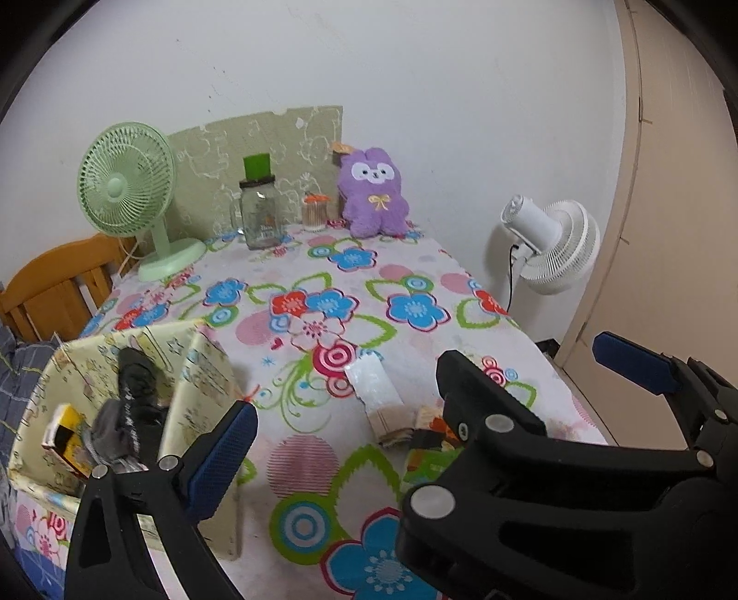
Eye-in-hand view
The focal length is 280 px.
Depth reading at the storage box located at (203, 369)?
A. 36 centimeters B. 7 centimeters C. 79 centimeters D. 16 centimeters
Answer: D. 16 centimeters
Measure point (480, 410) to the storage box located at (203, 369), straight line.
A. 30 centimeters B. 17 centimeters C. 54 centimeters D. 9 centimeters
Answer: B. 17 centimeters
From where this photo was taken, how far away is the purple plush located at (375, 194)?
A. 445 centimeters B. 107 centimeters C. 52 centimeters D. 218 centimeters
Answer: C. 52 centimeters
